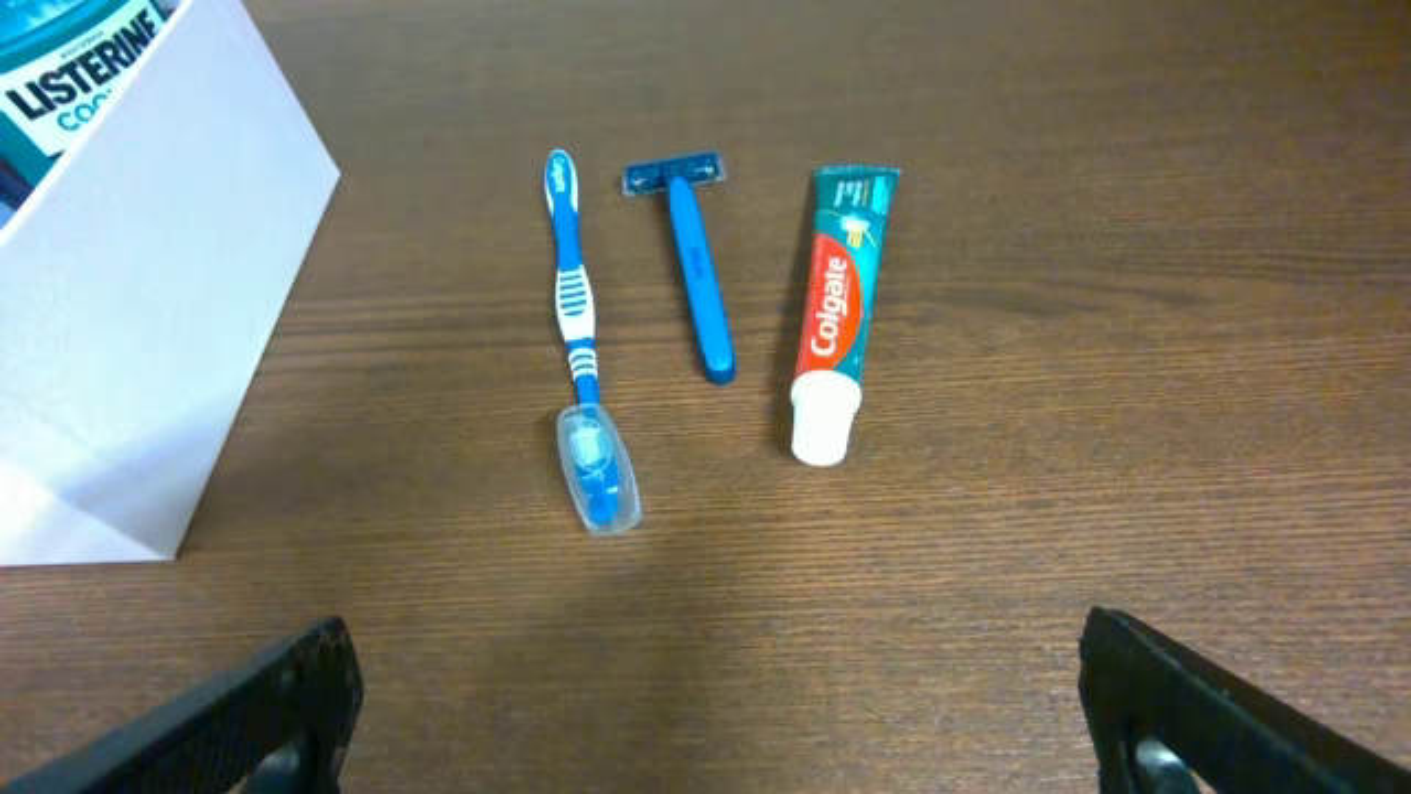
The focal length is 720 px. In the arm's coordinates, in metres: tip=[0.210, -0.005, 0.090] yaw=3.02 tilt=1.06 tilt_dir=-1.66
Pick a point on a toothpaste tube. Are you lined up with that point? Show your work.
Toothpaste tube: pixel (854, 186)
Going straight down, the gripper lands at: (725, 775)
Error right in the picture ~ 0.054 m
Error up in the picture ~ 0.206 m
Picture right, in the arm's axes = (cos(yaw), sin(yaw)) = (cos(3.02), sin(3.02)) = (-0.993, 0.121)
Picture up, in the arm's axes = (-sin(yaw), cos(yaw)) = (-0.121, -0.993)
Move = error right * picture right + error up * picture up = 0.054 * (-0.993, 0.121) + 0.206 * (-0.121, -0.993) = (-0.079, -0.198) m
Goal = tip + move = (0.210, -0.005) + (-0.079, -0.198) = (0.131, -0.203) m
Length of the move = sqrt((-0.079)**2 + (-0.198)**2) = 0.213 m
Lined up (within 0.02 m)? 0.213 >= 0.02, so no
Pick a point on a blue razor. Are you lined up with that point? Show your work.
Blue razor: pixel (697, 168)
Going straight down, the gripper lands at: (725, 775)
Error right in the picture ~ -0.008 m
Error up in the picture ~ 0.228 m
Picture right, in the arm's axes = (cos(yaw), sin(yaw)) = (cos(3.02), sin(3.02)) = (-0.993, 0.121)
Picture up, in the arm's axes = (-sin(yaw), cos(yaw)) = (-0.121, -0.993)
Move = error right * picture right + error up * picture up = -0.008 * (-0.993, 0.121) + 0.228 * (-0.121, -0.993) = (-0.020, -0.227) m
Goal = tip + move = (0.210, -0.005) + (-0.020, -0.227) = (0.190, -0.232) m
Length of the move = sqrt((-0.020)**2 + (-0.227)**2) = 0.228 m
Lined up (within 0.02 m)? 0.228 >= 0.02, so no
